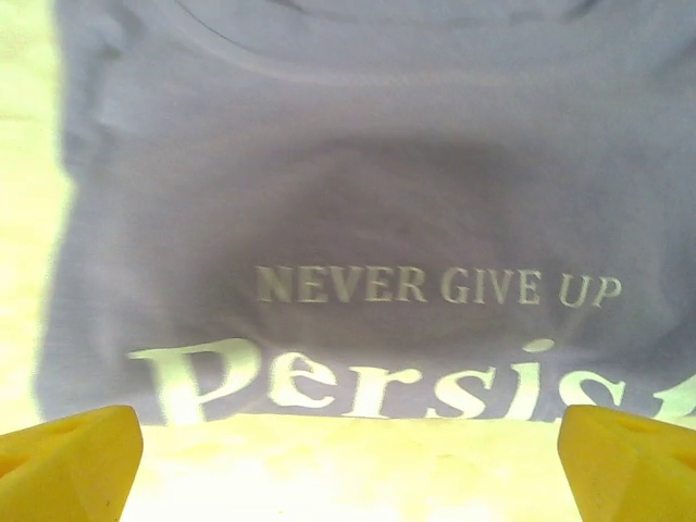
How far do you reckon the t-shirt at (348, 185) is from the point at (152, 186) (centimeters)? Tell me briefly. ~8.4 cm
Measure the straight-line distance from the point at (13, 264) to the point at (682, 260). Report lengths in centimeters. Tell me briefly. It's about 28.1 cm.
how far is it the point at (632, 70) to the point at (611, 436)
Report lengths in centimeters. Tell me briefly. Roughly 17.6 cm.
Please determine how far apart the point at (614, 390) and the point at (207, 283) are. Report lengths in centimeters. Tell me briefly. ~17.0 cm
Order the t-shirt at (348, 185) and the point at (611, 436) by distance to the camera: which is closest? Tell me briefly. The point at (611, 436), it seems.
